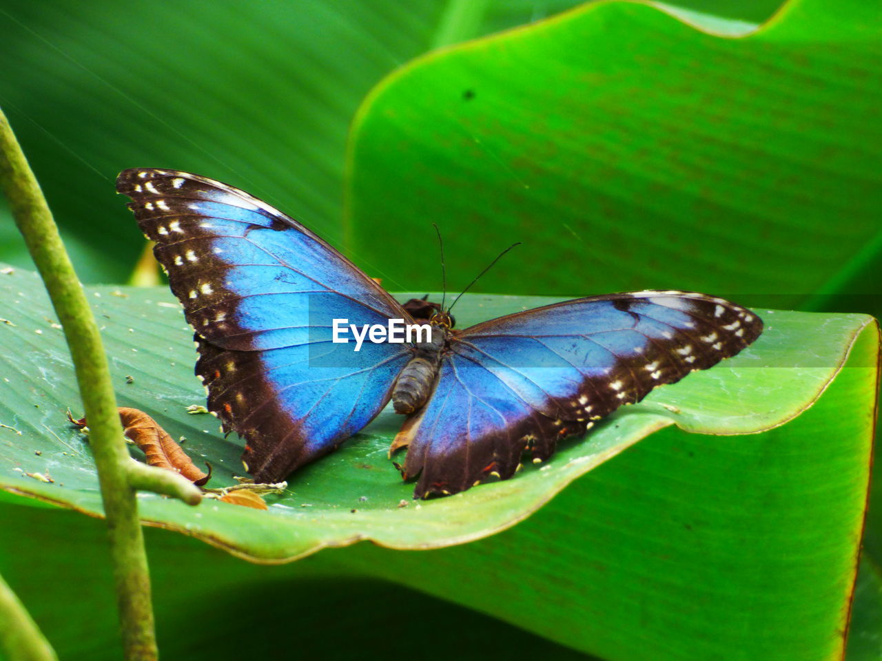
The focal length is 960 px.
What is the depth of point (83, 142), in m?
0.256
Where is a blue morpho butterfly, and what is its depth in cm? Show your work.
Pixel: (438, 380)
Edges: (173, 292), (747, 345)
Apparent span = √((747 − 173)² + (345 − 292)²) = 576 px
Actual span ≈ 10.5 cm
Depth = focal length × actual span ÷ apparent span = 960 × 10.5 ÷ 576 = 17.5 cm
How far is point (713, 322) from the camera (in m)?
0.163
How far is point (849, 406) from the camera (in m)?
0.161
